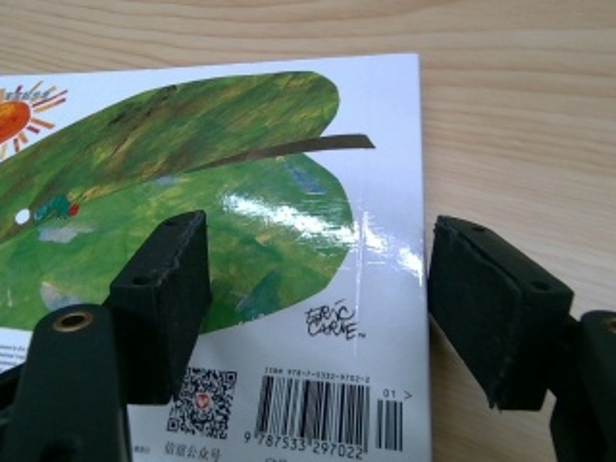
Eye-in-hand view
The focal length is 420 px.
(1) Tell me how far into the scene the barcode located at x=312, y=412 sits, measured from the camera. Tell me briefly.
Solution: Looks like 8.5 centimetres.
(2) From point x=337, y=151, how far is the barcode located at x=312, y=412? Tell me briefly.
Solution: Roughly 7.2 centimetres.
(3) What's the range from the camera to point x=545, y=385? Answer in a sentence.
Solution: It's roughly 7.3 centimetres from the lens.
(4) Report the point-to-point distance between point x=545, y=385 and point x=89, y=170. Answer in a sentence.
Solution: I'd say 14.2 centimetres.
(5) Find the difference in distance from the camera, point x=337, y=151 versus point x=430, y=385. Tell me briefly.
Solution: Estimated 2.8 centimetres.
(6) Please tell me the depth of point x=220, y=237 as seen from the camera. Tell me briefly.
Solution: Approximately 10.9 centimetres.
(7) For this image, determine the depth of point x=89, y=170. Tell me briefly.
Solution: 14.0 centimetres.
